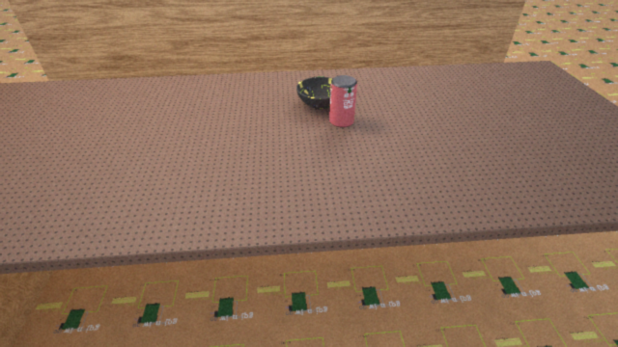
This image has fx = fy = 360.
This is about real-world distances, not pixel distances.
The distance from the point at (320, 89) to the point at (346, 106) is 7.7 inches.
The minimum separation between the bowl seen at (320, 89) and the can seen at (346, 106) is 0.4 inches.
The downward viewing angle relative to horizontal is 40 degrees.
